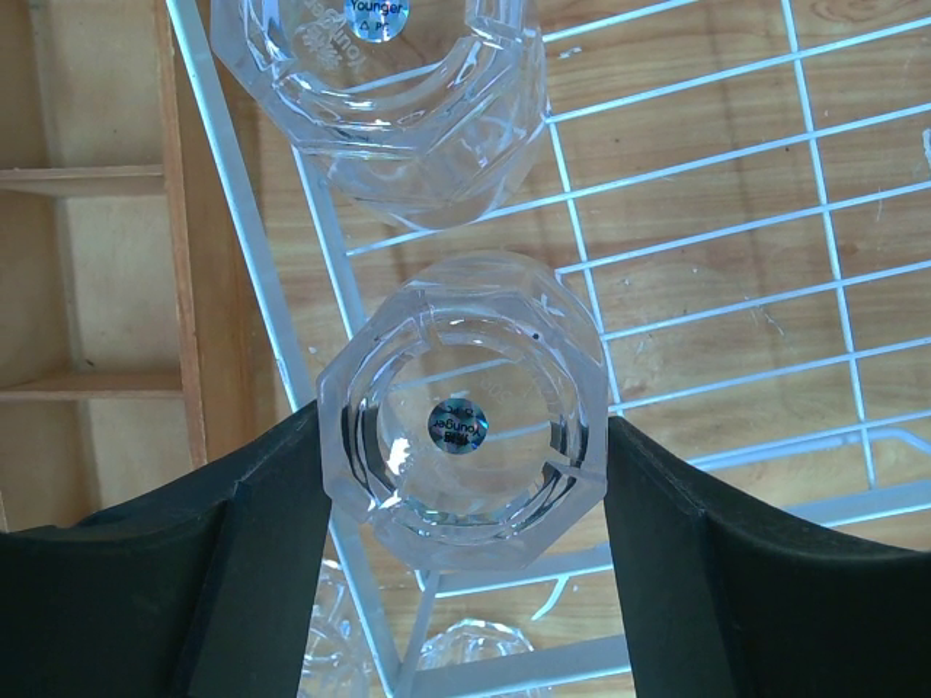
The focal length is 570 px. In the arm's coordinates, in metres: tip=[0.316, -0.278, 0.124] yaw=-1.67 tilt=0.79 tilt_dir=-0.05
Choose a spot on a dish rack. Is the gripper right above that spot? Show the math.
Dish rack: pixel (597, 658)
Going straight down, the gripper lands at: (471, 424)
Error right in the picture: about 0.037 m
Error up in the picture: about -0.066 m
Picture right, in the arm's axes = (cos(yaw), sin(yaw)) = (cos(-1.67), sin(-1.67)) = (-0.099, -0.995)
Picture up, in the arm's axes = (-sin(yaw), cos(yaw)) = (0.995, -0.099)
Move = error right * picture right + error up * picture up = 0.037 * (-0.099, -0.995) + (-0.066) * (0.995, -0.099) = (-0.069, -0.030) m
Goal = tip + move = (0.316, -0.278) + (-0.069, -0.030) = (0.247, -0.308) m
Length of the move = sqrt((-0.069)^2 + (-0.030)^2) = 0.075 m
Lined up (within 0.02 m)? 0.075 >= 0.02, so no
